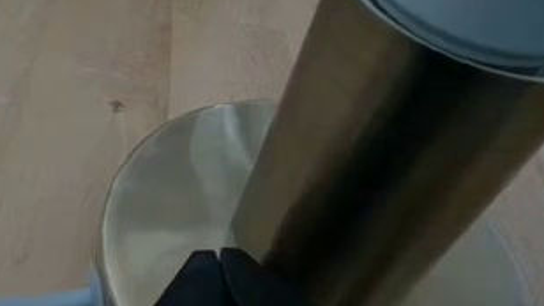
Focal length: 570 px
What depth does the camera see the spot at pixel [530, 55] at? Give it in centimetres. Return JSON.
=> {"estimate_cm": 9.0}
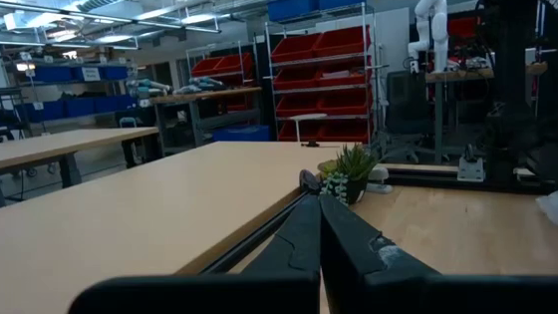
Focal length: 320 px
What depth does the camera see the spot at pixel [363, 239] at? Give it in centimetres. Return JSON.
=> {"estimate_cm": 7.3}
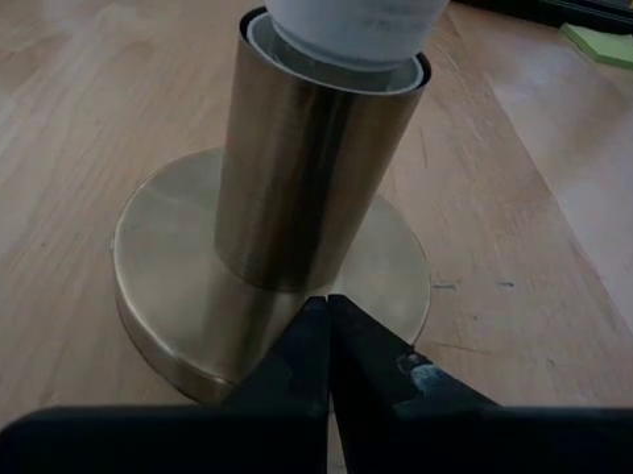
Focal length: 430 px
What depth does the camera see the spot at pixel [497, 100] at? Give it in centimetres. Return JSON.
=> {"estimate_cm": 33.7}
